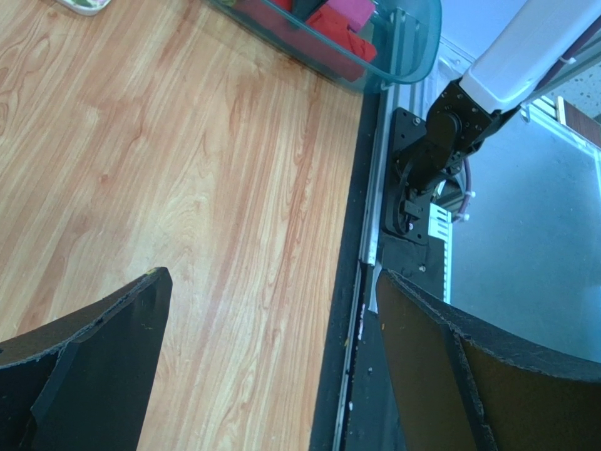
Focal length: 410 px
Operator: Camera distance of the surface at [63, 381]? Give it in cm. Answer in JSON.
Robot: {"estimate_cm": 7.1}
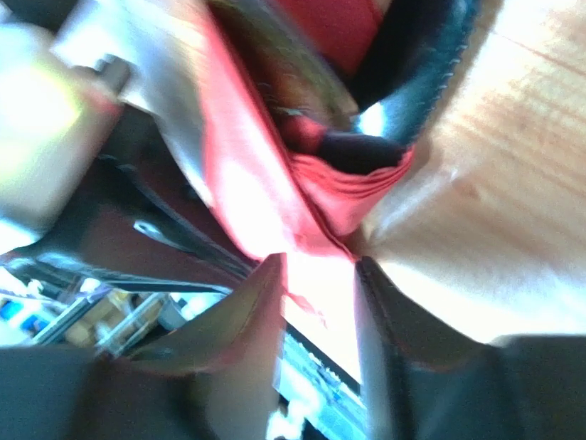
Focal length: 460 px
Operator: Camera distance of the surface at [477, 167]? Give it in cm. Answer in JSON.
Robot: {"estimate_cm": 8.8}
